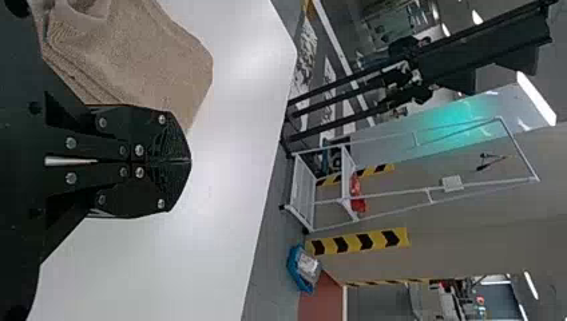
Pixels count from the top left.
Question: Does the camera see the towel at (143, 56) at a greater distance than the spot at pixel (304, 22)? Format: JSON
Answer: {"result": false}

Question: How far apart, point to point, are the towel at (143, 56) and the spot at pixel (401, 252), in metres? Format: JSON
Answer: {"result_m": 2.244}

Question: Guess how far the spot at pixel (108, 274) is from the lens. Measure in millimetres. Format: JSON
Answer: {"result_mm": 277}

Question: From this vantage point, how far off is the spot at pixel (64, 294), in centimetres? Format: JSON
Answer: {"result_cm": 24.3}

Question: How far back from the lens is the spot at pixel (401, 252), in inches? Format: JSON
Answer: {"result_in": 85.0}

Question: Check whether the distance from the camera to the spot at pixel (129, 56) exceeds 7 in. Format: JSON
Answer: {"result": true}

